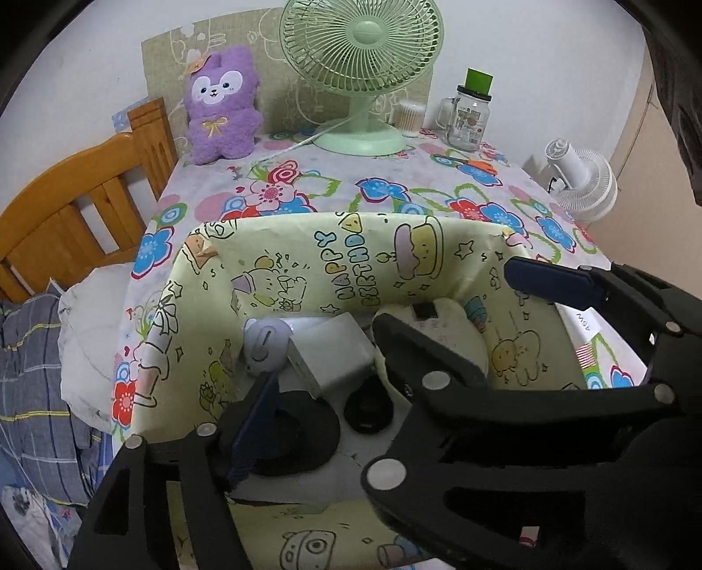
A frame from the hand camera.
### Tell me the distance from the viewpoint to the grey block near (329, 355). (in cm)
It's roughly 15.8 centimetres from the lens.

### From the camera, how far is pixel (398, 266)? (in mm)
About 161 millimetres from the camera.

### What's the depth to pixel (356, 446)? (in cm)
Pixel (356, 446) sits about 15.4 centimetres away.

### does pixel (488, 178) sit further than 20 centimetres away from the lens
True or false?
true

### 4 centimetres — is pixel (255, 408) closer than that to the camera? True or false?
false

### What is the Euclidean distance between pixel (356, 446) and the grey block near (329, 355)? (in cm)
It's about 6.1 centimetres.

